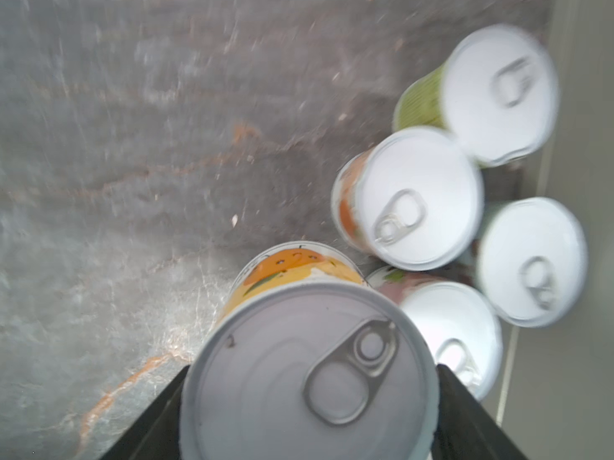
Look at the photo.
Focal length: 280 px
Is pixel (399, 402) or is pixel (609, 429) the farther one from the camera?
pixel (609, 429)
Say which is nearer to the lens: pixel (407, 311) or pixel (277, 170).
pixel (407, 311)
What's the distance from my viewpoint to pixel (535, 7)?
roughly 229 mm
What is the depth value of pixel (517, 308)?
roughly 174 mm
What is the depth value of pixel (80, 131)?
roughly 184 mm
What's the straight distance from pixel (407, 311) over to pixel (609, 429)?
roughly 129 mm
